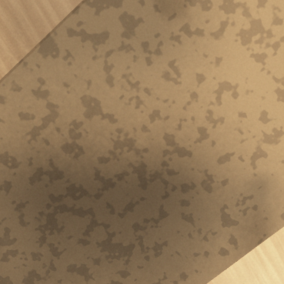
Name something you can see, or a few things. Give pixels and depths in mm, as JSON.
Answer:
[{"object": "box", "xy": [150, 138], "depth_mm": 128}]

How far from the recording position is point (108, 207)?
13.4 centimetres

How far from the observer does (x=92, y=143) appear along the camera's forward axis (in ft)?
0.416

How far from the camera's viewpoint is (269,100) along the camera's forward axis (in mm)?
127

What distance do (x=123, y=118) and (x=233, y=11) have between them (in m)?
0.046

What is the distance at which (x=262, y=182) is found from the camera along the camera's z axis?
0.135 m

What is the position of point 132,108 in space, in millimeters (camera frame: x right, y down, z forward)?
(-3, -11, 124)

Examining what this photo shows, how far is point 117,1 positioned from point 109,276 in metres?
0.094

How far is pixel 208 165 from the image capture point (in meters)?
0.132

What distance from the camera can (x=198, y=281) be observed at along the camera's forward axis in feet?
0.474

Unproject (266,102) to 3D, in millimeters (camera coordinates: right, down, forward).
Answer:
(39, -12, 127)

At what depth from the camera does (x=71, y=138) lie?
0.413 feet

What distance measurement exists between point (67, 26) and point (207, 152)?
0.195 feet

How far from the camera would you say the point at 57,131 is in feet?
0.410
